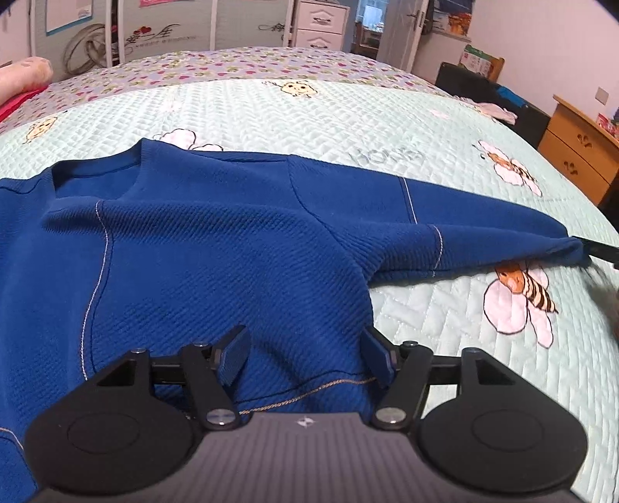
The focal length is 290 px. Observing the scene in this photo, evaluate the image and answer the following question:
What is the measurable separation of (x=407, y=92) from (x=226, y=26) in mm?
1706

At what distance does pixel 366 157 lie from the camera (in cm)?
33.0

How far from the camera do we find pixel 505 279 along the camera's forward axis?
21.2cm

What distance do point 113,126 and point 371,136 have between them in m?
0.409

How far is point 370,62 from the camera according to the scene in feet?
3.226

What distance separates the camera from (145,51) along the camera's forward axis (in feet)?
4.600

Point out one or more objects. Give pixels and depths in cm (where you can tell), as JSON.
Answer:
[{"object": "dark chair", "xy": [483, 89], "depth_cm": 130.9}, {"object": "pale green quilt", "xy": [309, 112], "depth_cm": 42.5}, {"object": "floral sheet", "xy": [217, 65], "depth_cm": 68.7}, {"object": "blue knitted sweater", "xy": [201, 247], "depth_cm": 18.0}, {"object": "wooden drawer cabinet", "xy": [580, 151]}]

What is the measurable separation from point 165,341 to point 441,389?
0.156 m

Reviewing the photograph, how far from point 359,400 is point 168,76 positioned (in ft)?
2.765

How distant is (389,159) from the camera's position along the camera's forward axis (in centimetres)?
33.7

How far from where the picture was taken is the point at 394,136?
39.6 centimetres

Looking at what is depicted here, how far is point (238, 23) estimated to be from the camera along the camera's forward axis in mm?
1485

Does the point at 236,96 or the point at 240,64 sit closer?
the point at 236,96

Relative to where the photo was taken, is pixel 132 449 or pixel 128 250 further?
pixel 128 250

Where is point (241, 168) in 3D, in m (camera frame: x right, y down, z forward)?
(-0.059, -0.087, 0.252)

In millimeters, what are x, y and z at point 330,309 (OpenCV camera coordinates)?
(13, 24, 147)

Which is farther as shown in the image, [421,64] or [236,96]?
[421,64]

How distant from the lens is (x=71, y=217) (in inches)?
6.66
